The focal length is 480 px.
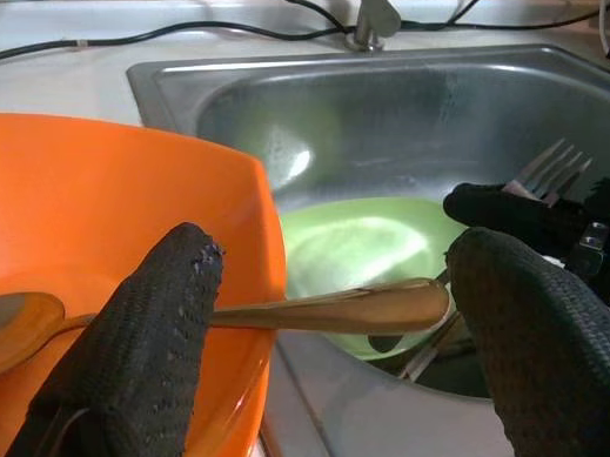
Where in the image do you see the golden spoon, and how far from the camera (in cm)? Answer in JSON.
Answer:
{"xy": [347, 309], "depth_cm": 14.0}

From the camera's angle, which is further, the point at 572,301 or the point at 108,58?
the point at 108,58

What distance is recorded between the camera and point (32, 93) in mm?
362

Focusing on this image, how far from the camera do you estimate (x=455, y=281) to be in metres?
0.101

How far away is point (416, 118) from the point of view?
548mm

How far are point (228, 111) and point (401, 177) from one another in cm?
26.7

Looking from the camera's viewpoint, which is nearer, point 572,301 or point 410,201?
point 572,301

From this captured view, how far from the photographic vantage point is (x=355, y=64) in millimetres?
487

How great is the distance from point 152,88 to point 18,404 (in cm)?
27.9

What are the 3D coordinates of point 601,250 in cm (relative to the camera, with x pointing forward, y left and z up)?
(22.4, -13.8, -1.0)

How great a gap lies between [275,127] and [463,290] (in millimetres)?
383

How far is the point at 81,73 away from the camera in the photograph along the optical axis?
394 millimetres

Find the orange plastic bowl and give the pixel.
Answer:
[53, 206]

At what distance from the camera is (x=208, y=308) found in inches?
3.65

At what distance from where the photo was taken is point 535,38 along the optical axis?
0.624 m

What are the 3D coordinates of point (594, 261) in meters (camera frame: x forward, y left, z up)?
(0.223, -0.134, -0.015)

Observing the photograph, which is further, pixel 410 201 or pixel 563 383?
pixel 410 201

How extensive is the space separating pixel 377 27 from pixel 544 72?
22.1 cm

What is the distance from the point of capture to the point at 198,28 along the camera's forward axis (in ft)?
1.569
